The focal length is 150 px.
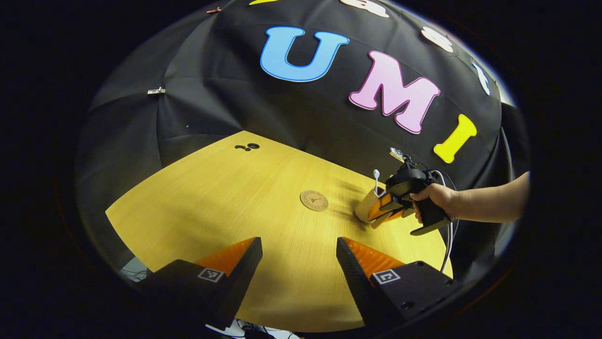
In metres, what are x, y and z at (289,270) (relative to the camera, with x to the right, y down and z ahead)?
(-0.022, 0.214, 0.227)

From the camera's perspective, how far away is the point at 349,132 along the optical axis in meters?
0.621

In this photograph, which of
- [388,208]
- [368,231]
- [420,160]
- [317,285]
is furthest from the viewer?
[420,160]

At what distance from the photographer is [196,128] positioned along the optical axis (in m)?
0.595

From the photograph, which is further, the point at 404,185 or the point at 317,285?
the point at 404,185

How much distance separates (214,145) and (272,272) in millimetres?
537

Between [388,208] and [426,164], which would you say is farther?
[426,164]

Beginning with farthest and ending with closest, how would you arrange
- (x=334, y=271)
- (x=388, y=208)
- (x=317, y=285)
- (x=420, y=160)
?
(x=420, y=160)
(x=388, y=208)
(x=334, y=271)
(x=317, y=285)

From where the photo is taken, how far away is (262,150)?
0.620 metres

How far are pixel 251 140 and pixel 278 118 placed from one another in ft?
0.560

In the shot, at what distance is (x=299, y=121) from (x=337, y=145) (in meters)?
0.209

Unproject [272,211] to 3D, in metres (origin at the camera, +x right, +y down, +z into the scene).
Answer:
(-0.070, 0.116, 0.355)

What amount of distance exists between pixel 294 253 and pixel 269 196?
7.34 inches

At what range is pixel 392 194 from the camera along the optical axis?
11.48 inches

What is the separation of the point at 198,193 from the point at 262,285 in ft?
0.913

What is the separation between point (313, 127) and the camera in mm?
648

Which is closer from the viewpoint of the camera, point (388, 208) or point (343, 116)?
point (388, 208)

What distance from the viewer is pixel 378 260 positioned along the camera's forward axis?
89 mm

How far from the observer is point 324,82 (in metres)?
0.509

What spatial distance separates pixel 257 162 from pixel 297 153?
0.769ft

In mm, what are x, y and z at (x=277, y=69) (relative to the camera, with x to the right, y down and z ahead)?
(-98, -471, 496)

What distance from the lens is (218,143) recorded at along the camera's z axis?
0.554 metres

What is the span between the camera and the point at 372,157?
663 millimetres
